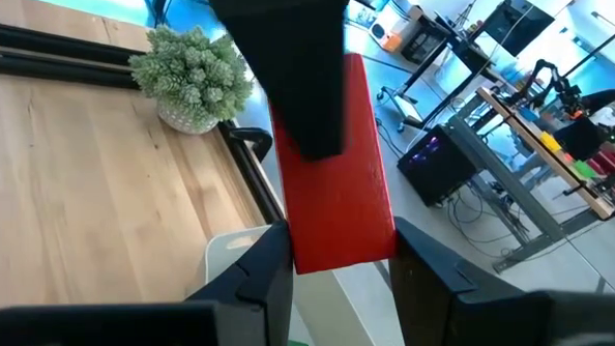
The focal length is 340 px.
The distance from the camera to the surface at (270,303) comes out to 70 millimeters.
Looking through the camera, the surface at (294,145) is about 97 millimeters away.
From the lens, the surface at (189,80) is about 427 millimeters away.
